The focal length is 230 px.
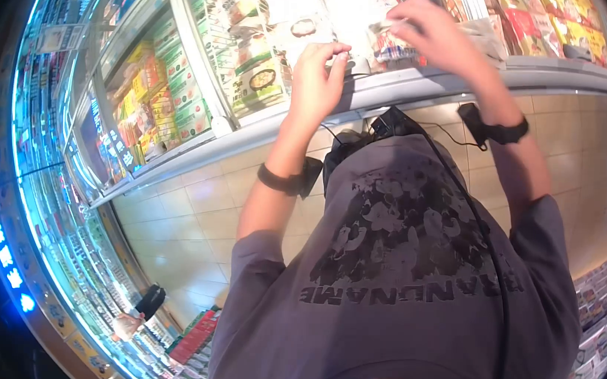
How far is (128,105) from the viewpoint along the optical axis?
3.772ft

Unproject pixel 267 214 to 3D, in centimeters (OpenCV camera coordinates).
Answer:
(-5.7, 3.9, 35.4)

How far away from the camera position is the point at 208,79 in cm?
47.3

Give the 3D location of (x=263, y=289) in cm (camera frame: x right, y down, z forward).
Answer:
(-5.1, 12.7, 26.7)

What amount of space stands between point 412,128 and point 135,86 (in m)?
1.468

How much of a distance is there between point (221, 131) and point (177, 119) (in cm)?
69.0

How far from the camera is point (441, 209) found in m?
0.266

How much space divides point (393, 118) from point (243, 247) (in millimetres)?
536

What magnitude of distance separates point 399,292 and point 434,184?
0.219 metres

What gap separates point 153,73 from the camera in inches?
35.65

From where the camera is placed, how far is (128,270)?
341.4 cm

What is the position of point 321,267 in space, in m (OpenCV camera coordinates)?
(0.022, 0.094, 0.263)

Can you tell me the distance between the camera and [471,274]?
0.524 ft

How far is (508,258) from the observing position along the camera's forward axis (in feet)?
0.495

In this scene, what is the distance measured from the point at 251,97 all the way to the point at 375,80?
46.4 cm

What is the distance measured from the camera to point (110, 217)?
123.75 inches

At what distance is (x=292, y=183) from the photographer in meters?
0.357
